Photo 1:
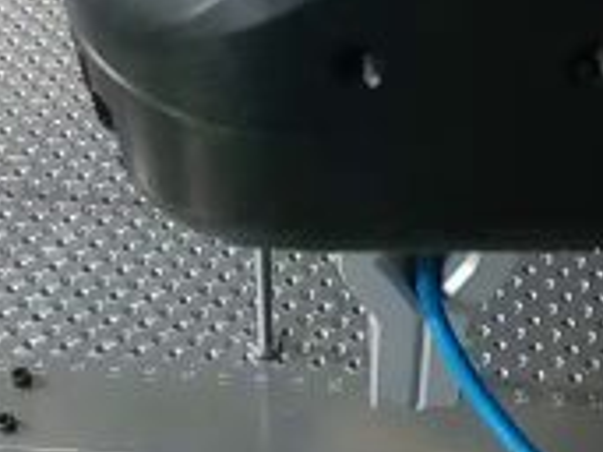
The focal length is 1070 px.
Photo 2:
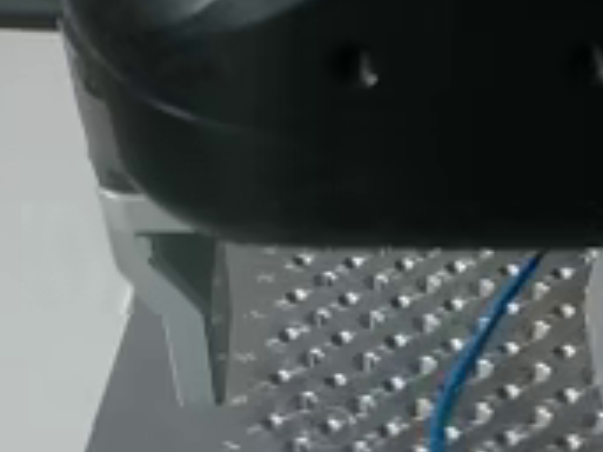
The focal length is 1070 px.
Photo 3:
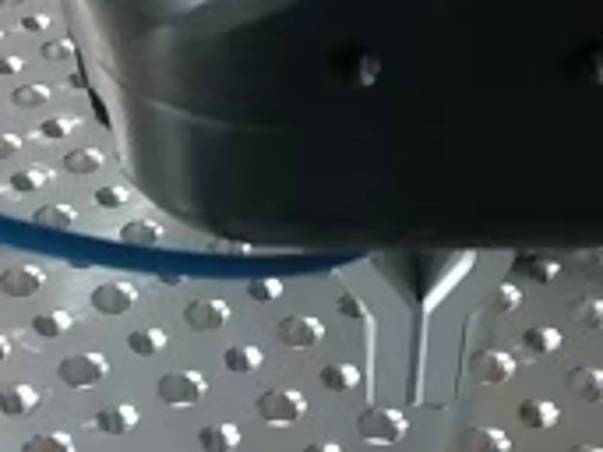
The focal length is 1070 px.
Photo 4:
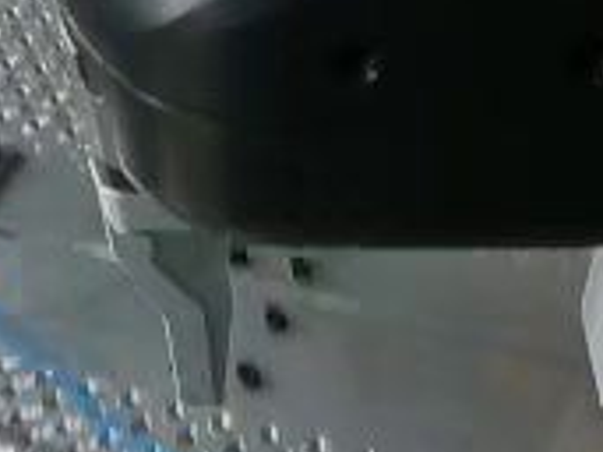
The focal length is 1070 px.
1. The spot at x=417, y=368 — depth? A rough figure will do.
42 centimetres
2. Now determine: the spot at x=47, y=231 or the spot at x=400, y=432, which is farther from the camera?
The spot at x=47, y=231
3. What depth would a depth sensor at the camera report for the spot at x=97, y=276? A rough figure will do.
47 centimetres
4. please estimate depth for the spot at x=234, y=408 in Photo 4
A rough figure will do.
42 centimetres
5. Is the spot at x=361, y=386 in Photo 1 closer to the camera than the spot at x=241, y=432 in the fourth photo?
No
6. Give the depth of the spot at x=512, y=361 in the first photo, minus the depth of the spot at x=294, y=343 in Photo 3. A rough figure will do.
36 centimetres
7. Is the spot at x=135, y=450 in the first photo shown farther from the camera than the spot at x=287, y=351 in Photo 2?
Yes
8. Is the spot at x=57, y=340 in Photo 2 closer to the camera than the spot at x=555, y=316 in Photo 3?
No
